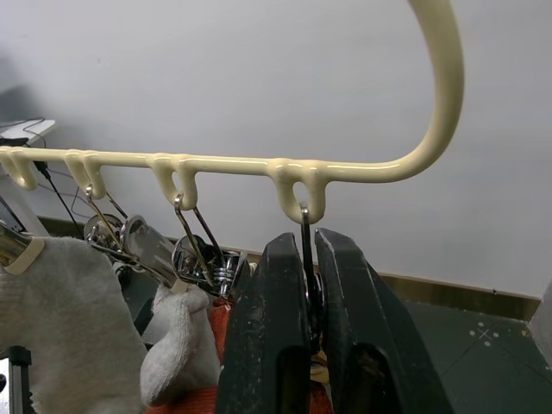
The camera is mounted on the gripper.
The point at column 307, row 227 vs the point at column 55, row 368, which is nearer the lens?
Answer: The point at column 307, row 227
Range to the point at column 321, row 292?
Answer: 8.0 cm
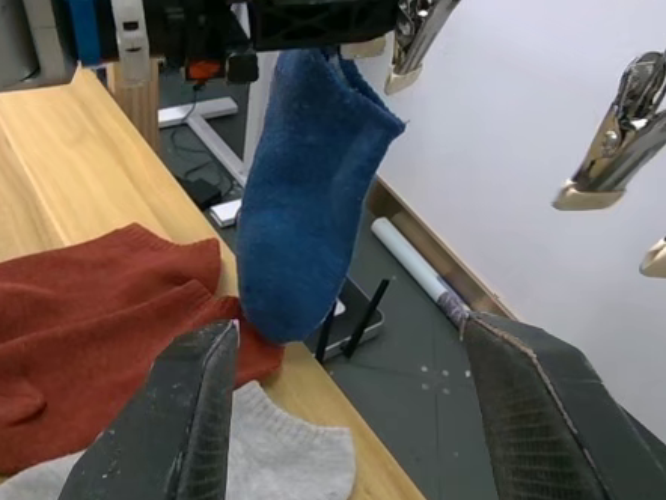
The point at column 133, row 202 vs the point at column 303, row 490, which is nearer the lens?
Answer: The point at column 303, row 490
Range to the hanging blue sock at pixel column 311, row 199?
Answer: 32.5 cm
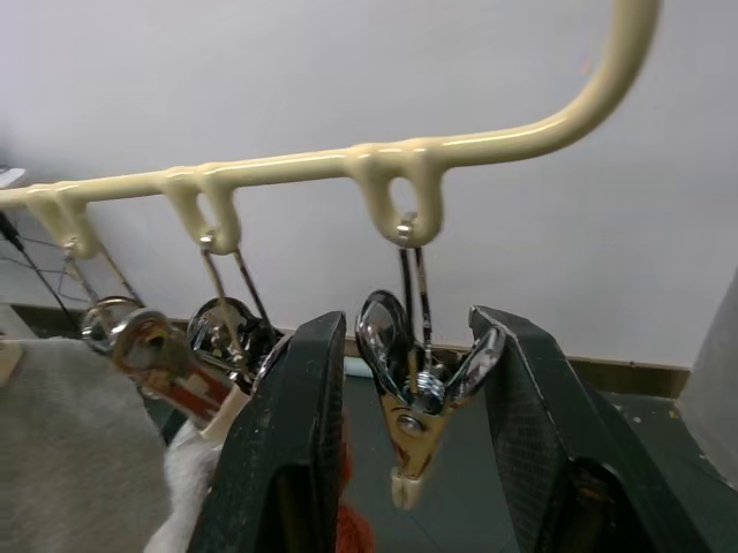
Range to the end clip at pixel column 412, row 398?
Answer: 9.5 cm
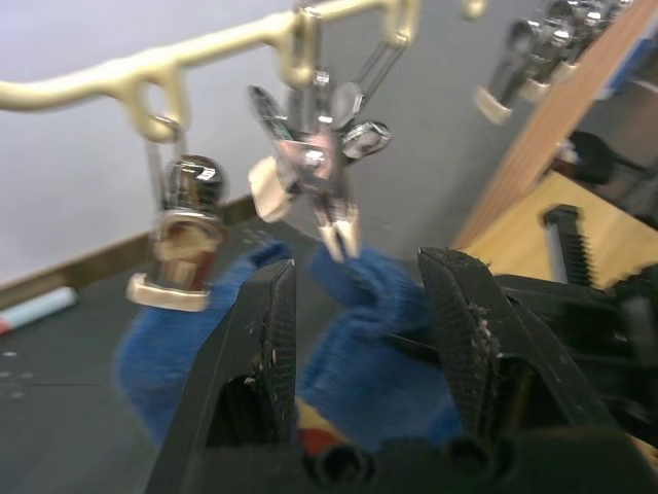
Range to the point at column 627, row 235?
Answer: 52.0 cm
